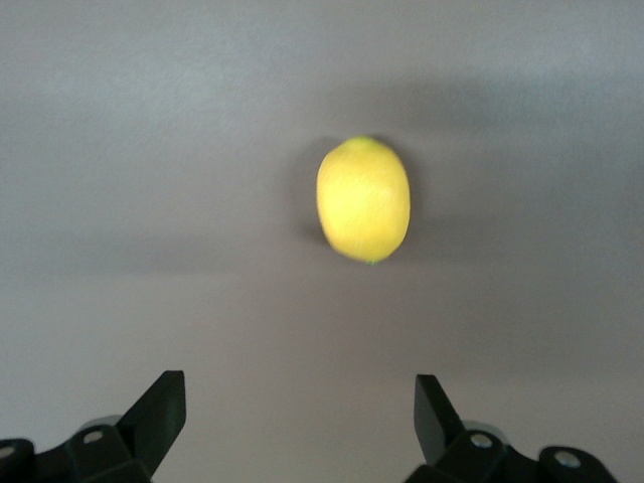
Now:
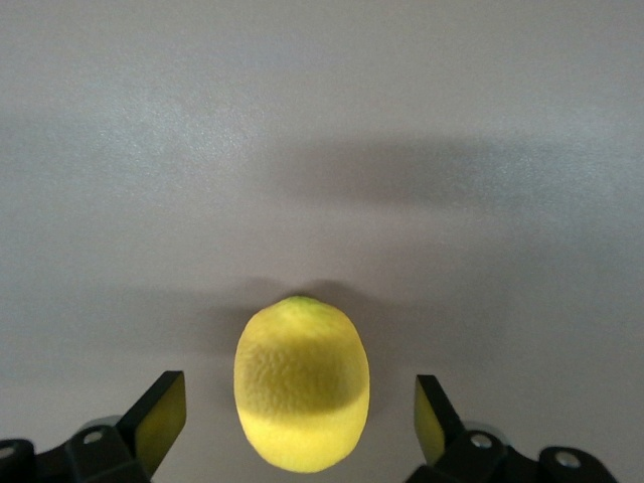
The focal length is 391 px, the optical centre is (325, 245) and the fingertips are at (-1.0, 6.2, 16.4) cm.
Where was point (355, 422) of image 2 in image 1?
[402, 218]
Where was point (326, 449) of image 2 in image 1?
[384, 235]
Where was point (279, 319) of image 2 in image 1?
[348, 149]
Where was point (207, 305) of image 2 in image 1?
[284, 154]
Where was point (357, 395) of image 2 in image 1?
[403, 198]
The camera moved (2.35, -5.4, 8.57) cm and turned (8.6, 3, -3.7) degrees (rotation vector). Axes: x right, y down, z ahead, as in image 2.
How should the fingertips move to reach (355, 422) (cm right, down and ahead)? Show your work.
Same point in image 1: (402, 218)
Lens distortion: small
Without the rotation = (402, 218) rotated by (-8.6, -3, 3.7) degrees = (381, 281)
Parallax in y = 281 − 422 = -141 px
Pixels from centre = 281 − 245 = 36 px
Depth = (focal length × move down − pixels from centre × move ahead) ÷ parallax = (391 × (-5.4) − 36 × 8.57) ÷ (-141) = (-2111.4 − 308.52) ÷ (-141) = -2419.92 ÷ (-141) = 17.2 cm
Right of the camera = (x − centre x) × depth ÷ focal length = (355 − 325) × 17.2 ÷ 391 = 1.3 cm
Down from the camera = (y − centre y) × depth ÷ focal length = (422 − 245) × 17.2 ÷ 391 = 7.8 cm
Offset = (right, down, depth) − fingertips = (1.3, 7.8, 17.2) − (-1.0, 6.2, 16.4) = (2.3, 1.6, 0.8) cm
If I closed now, would that point be between the fingertips? maybe
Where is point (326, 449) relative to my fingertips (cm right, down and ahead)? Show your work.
Same point in image 1: (384, 235)
Lens distortion: small
Without the rotation = (384, 235) rotated by (-8.6, -3, 3.7) degrees = (362, 297)
Parallax in y = 297 − 449 = -152 px
Pixels from centre = 297 − 245 = 52 px
Depth = (focal length × move down − pixels from centre × move ahead) ÷ parallax = (391 × (-5.4) − 52 × 8.57) ÷ (-152) = (-2111.4 − 445.64) ÷ (-152) = -2557.04 ÷ (-152) = 16.8 cm
Right of the camera = (x − centre x) × depth ÷ focal length = (326 − 325) × 16.8 ÷ 391 = 0.0 cm
Down from the camera = (y − centre y) × depth ÷ focal length = (449 − 245) × 16.8 ÷ 391 = 8.8 cm
Offset = (right, down, depth) − fingertips = (0.0, 8.8, 16.8) − (-1.0, 6.2, 16.4) = (1.0, 2.6, 0.4) cm
If I closed now, would that point be between the fingertips? no
